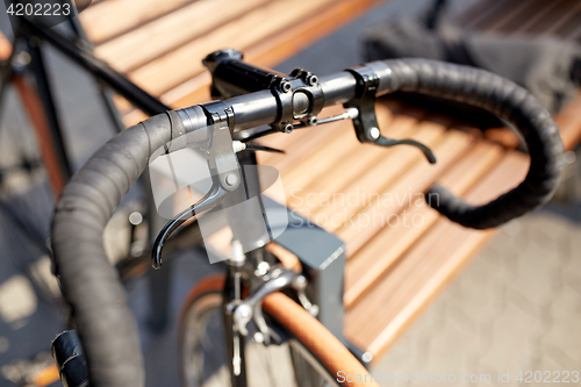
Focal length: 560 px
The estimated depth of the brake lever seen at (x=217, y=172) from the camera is 378 mm.
